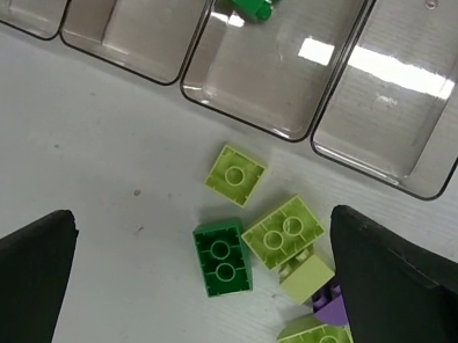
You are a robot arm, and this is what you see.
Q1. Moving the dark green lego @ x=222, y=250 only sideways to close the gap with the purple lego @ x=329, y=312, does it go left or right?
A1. right

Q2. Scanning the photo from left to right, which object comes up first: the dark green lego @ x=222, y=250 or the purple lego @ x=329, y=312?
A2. the dark green lego

